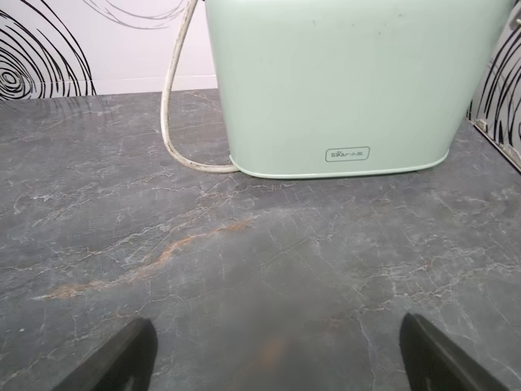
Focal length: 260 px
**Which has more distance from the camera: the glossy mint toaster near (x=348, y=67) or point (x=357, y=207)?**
Seen from the camera, of point (x=357, y=207) and the glossy mint toaster near (x=348, y=67) the further one is point (x=357, y=207).

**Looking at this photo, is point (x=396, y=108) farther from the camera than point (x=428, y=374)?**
Yes.

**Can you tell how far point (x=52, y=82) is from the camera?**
Along the camera's viewing axis, point (x=52, y=82) is 48.7 centimeters out.

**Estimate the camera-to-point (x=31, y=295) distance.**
In camera coordinates, point (x=31, y=295) has a depth of 21.8 centimeters.

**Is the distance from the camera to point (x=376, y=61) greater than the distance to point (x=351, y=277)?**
No.

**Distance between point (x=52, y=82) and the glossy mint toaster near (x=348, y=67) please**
Measured in 3D, the distance from point (x=52, y=82) to the glossy mint toaster near (x=348, y=67) is 54.5 centimeters.

